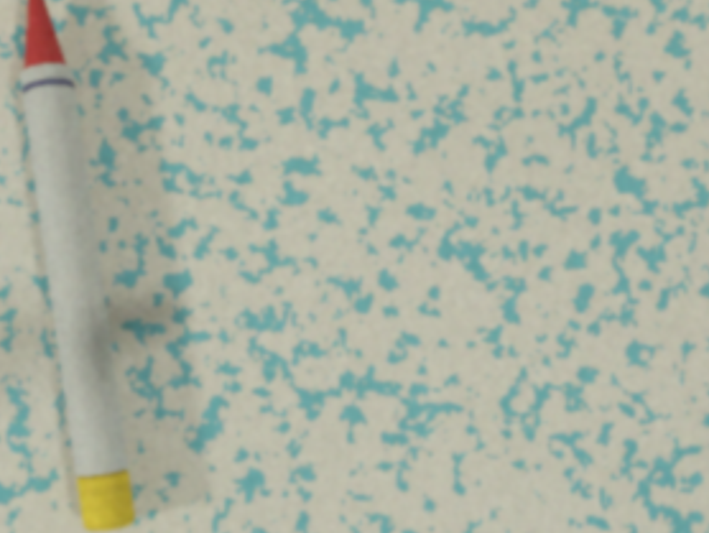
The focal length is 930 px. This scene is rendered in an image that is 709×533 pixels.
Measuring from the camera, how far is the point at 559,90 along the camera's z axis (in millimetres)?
265

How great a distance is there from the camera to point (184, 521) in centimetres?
23.0

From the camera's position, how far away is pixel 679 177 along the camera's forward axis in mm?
270

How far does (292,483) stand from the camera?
0.24 meters

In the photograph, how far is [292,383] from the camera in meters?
0.24

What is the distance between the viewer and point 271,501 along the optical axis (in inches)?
9.26

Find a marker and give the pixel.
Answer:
(75, 274)
